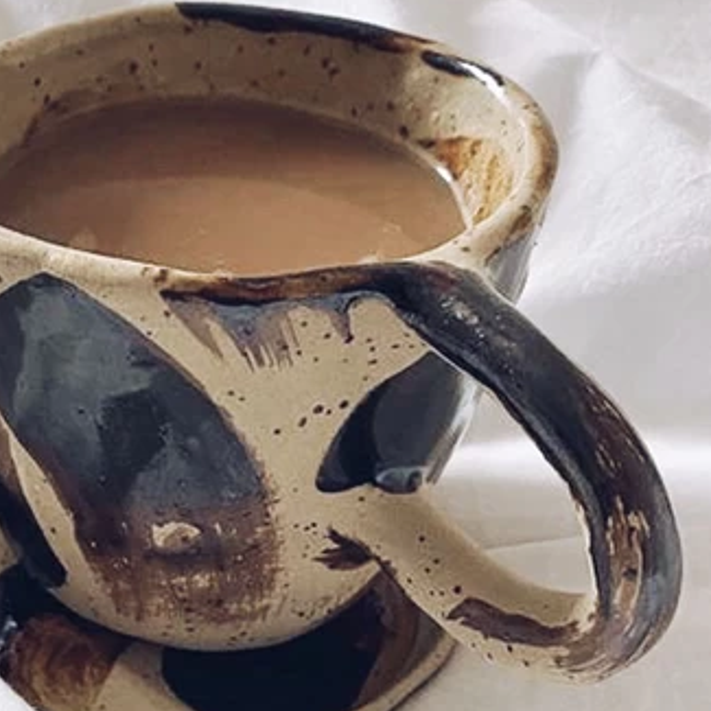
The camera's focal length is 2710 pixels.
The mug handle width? I'd put it at 3.8 cm.
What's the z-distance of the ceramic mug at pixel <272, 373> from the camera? It's about 36.7 cm away.
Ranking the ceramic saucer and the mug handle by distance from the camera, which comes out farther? The ceramic saucer.
